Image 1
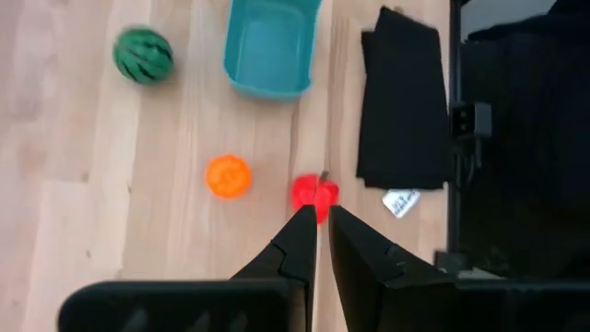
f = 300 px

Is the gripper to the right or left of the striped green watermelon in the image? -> Right.
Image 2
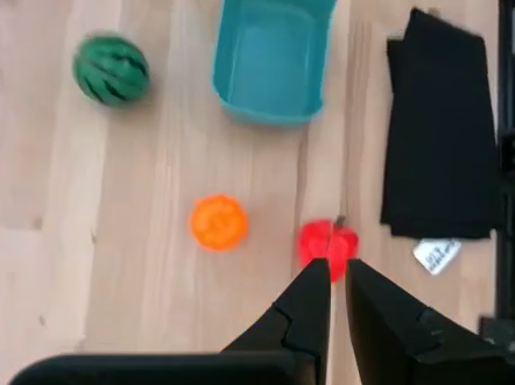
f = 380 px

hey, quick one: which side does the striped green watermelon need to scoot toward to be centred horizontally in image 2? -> Right.
